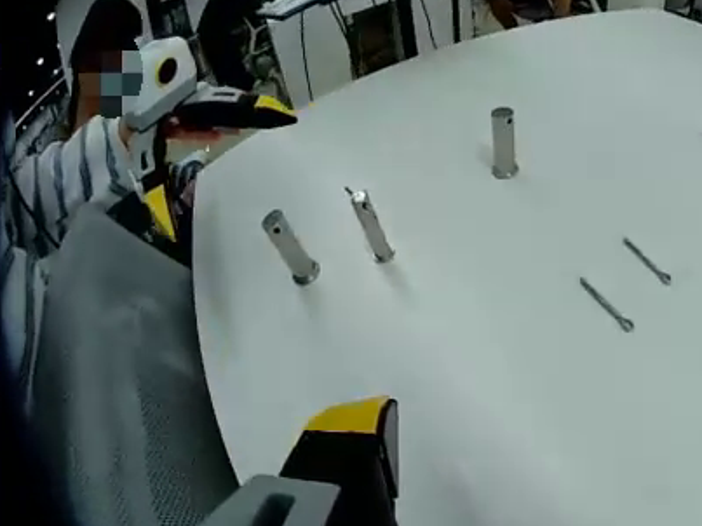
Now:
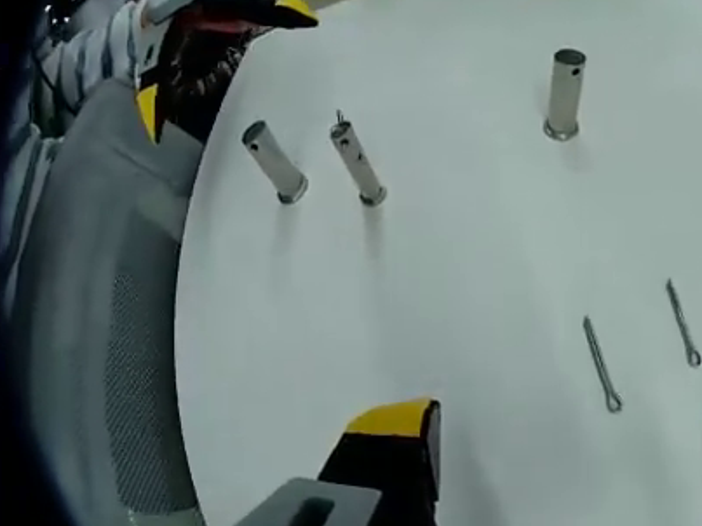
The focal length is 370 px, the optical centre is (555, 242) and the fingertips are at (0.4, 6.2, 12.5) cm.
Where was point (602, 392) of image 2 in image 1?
[615, 320]
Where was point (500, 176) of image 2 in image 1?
[477, 213]
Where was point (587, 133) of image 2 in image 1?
[527, 168]
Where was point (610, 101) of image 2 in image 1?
[533, 142]
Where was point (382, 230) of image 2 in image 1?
[403, 278]
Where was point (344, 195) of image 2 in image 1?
[358, 262]
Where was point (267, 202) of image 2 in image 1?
[286, 286]
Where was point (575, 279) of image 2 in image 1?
[560, 261]
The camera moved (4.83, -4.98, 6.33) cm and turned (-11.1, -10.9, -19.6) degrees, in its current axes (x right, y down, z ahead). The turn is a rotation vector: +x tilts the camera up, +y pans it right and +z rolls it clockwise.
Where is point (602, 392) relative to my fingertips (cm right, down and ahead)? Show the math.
In image 1: (615, 320)
Lens distortion: small
Without the rotation = (615, 320) rotated by (11.1, 10.9, 19.6) degrees = (668, 278)
Shift in y = 278 − 392 = -114 px
Pixels from centre = 278 − 242 = 36 px
Depth = (focal length × move down − pixels from centre × move ahead) / shift = (370 × (-4.98) − 36 × 6.33) / (-114) = (-1842.6 − 227.88) / (-114) = -2070.48 / (-114) = 18.2 cm
Right of the camera ≈ 2.4 cm
Down from the camera ≈ 7.8 cm
Offset = (right, down, depth) − fingertips = (2.4, 7.8, 18.2) − (0.4, 6.2, 12.5) = (2.0, 1.6, 5.7) cm
Is that point where the fingertips would close? no
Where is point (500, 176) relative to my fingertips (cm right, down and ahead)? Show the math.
In image 1: (477, 213)
Lens distortion: small
Without the rotation = (477, 213) rotated by (11.1, 10.9, 19.6) degrees = (573, 128)
Shift in x = 573 − 500 = 73 px
Pixels from centre = 573 − 555 = 18 px
Depth = (focal length × move right − pixels from centre × move ahead) / shift = (370 × 4.83 − 18 × 6.33) / 73 = (1787.1 − 113.94) / 73 = 1673.16 / 73 = 22.9 cm
Right of the camera = (x − centre x) × depth / focal length = (500 − 555) × 22.9 / 370 = -3.4 cm
Down from the camera = (y − centre y) × depth / focal length = (176 − 242) × 22.9 / 370 = -4.1 cm
Offset = (right, down, depth) − fingertips = (-3.4, -4.1, 22.9) − (0.4, 6.2, 12.5) = (-3.8, -10.3, 10.4) cm
Is that point where the fingertips would close? no
